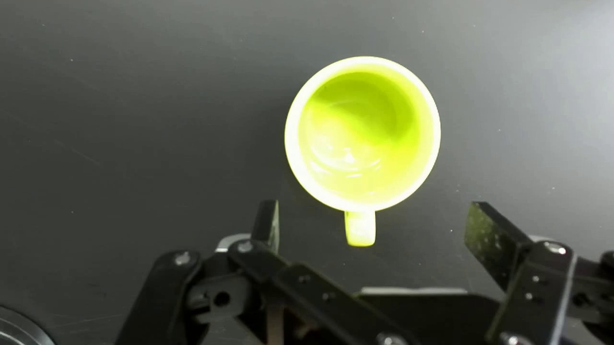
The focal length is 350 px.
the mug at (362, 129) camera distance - 28.6 cm
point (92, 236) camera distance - 32.0 cm
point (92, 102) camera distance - 29.4 cm
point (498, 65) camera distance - 27.4 cm
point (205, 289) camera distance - 10.9 cm
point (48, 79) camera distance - 29.2 cm
